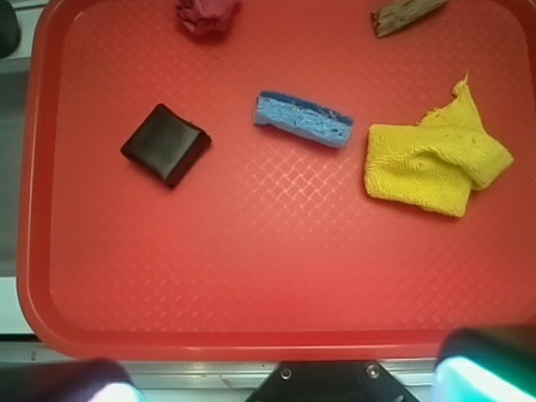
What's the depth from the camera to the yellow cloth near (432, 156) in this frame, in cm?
28.2
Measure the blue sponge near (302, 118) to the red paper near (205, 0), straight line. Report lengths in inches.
4.6
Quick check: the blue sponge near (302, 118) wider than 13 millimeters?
yes
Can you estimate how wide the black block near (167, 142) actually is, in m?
0.046
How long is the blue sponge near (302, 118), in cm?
7.0
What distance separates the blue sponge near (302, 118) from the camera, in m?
0.282
